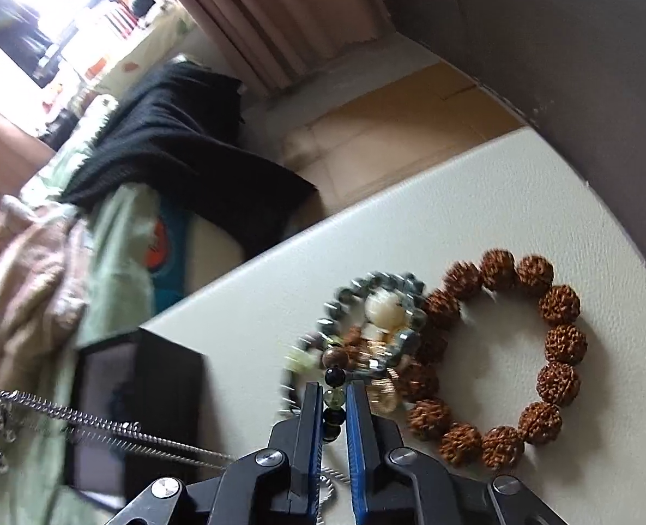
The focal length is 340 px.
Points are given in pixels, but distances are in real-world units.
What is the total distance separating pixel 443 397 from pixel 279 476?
9.2 centimetres

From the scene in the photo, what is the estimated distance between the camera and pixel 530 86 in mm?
597

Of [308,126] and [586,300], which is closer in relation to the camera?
[586,300]

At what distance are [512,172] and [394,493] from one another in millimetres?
176

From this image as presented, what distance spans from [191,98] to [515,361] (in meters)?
1.001

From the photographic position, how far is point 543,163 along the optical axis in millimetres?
160

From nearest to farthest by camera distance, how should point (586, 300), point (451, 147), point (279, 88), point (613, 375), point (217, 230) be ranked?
point (613, 375) → point (586, 300) → point (217, 230) → point (451, 147) → point (279, 88)

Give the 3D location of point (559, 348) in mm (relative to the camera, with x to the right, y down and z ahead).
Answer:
(91, 30, 103)

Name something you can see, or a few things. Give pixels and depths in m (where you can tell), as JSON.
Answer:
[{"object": "mixed-bead bracelet", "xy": [333, 411]}, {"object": "table", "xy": [517, 193], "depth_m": 0.160}, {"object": "brown seed bracelet", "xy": [506, 362]}]

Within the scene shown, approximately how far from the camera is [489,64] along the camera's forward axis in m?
0.722

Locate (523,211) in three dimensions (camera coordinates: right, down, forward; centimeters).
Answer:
(10.5, -3.0, 15.4)

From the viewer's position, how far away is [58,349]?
0.356m

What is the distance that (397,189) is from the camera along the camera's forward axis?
0.665 feet

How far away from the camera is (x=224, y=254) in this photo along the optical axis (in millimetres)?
691

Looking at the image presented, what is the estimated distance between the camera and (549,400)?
98mm

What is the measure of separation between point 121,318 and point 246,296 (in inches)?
10.00

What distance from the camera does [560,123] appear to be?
55.8 cm

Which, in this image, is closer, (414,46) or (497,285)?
(497,285)
